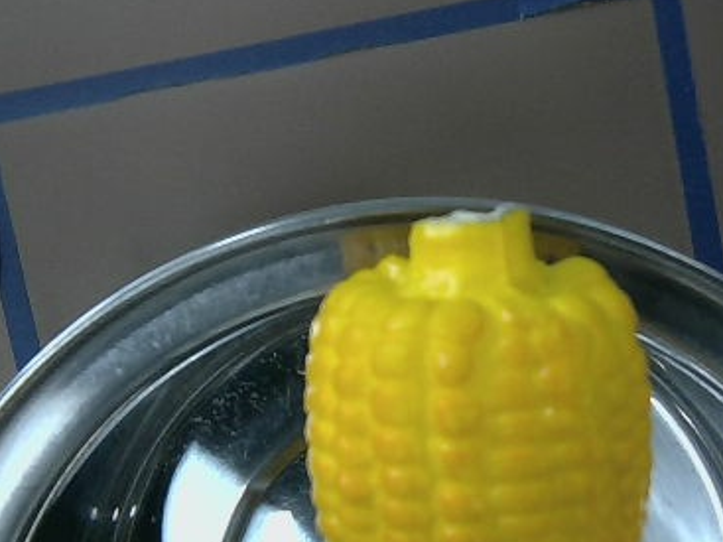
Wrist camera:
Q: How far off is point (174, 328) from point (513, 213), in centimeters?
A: Looks like 10.0 centimeters.
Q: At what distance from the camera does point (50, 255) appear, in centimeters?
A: It's 32.9 centimeters away.
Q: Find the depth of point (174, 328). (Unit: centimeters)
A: Maybe 19.7 centimeters.
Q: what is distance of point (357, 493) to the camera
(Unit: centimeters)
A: Looks like 11.6 centimeters.
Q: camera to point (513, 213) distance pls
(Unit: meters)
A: Depth: 0.119 meters.
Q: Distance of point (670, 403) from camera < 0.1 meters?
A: no
